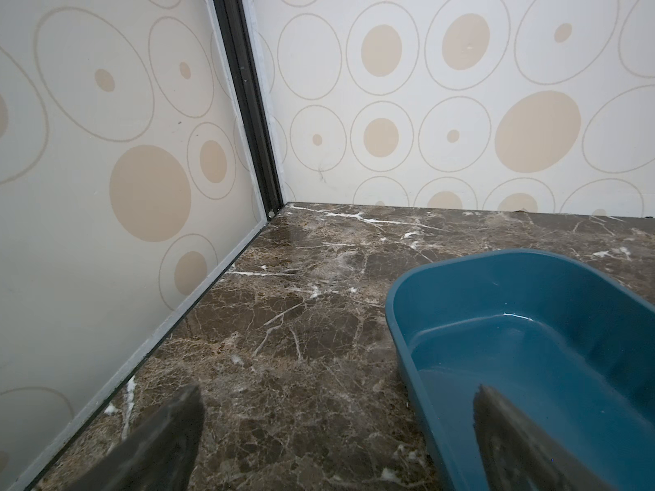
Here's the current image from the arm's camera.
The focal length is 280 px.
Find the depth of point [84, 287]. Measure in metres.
About 0.271 metres.
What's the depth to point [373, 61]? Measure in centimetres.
About 40.1 centimetres.
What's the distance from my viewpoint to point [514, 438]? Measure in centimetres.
About 7.2 centimetres.
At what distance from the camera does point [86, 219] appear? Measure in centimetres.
About 27.0 centimetres.
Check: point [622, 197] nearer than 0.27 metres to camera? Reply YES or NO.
NO.
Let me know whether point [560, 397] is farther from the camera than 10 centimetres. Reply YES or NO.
YES.
